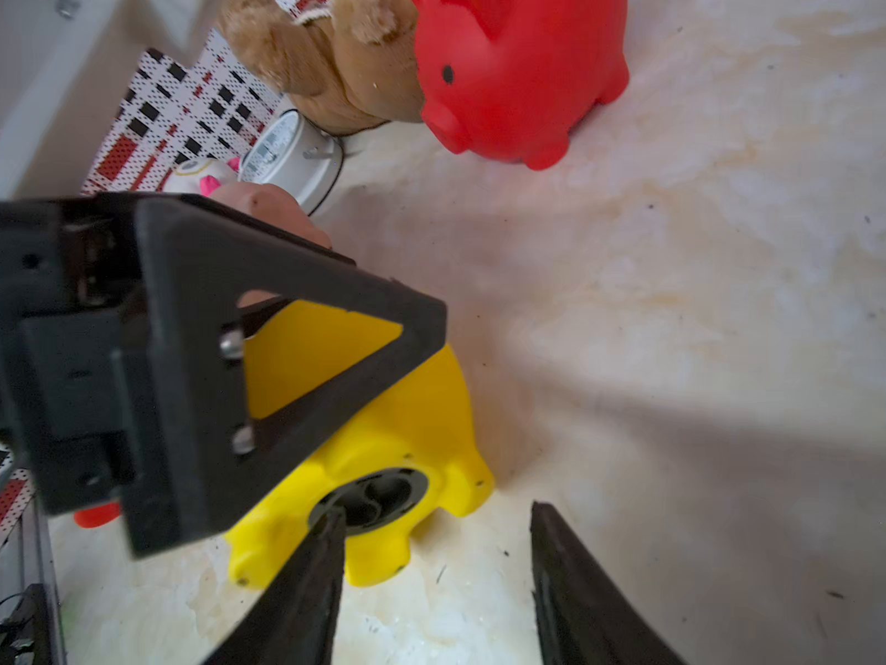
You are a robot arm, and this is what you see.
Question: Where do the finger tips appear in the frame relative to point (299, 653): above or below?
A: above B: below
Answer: A

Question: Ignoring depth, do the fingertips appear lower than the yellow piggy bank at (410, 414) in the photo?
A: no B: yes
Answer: B

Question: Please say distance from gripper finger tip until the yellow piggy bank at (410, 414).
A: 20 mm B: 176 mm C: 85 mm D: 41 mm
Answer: D

